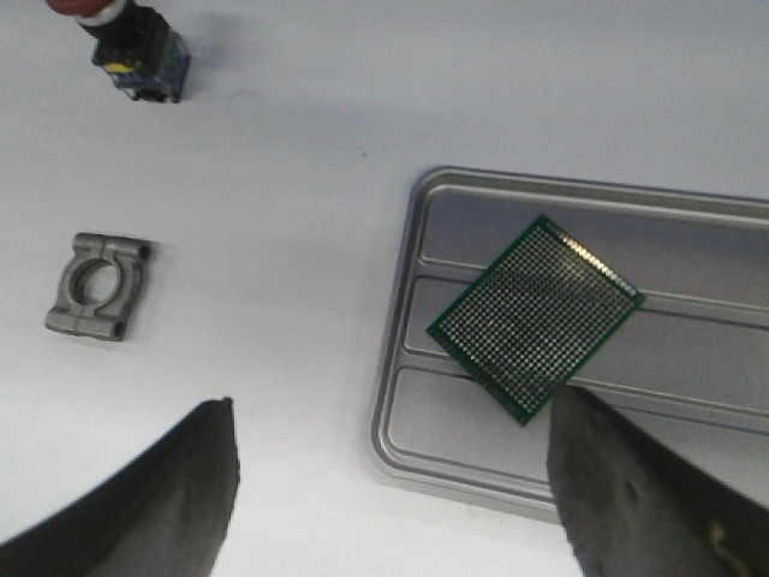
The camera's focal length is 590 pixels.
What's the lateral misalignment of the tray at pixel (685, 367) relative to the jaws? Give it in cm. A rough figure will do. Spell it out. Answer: right: thirteen centimetres
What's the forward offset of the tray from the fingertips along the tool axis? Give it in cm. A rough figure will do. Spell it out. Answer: thirteen centimetres
